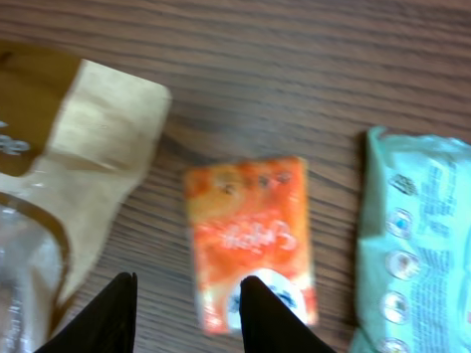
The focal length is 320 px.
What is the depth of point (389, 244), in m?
0.140
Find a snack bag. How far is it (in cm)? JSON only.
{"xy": [248, 210], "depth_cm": 13.7}
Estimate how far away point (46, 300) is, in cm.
15.4
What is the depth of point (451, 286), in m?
0.143
